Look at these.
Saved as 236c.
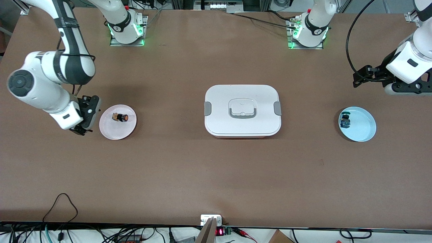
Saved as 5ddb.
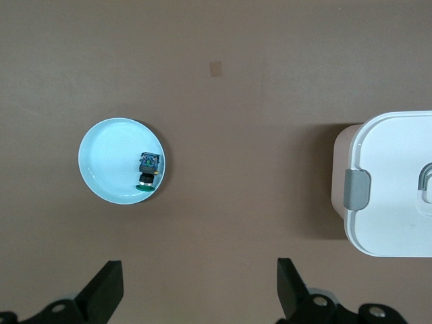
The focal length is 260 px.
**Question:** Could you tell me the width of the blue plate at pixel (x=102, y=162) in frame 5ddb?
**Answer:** about 18.6 cm

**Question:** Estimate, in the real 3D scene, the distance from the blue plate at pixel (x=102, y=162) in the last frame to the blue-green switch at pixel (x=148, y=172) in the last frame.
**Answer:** about 11.3 cm

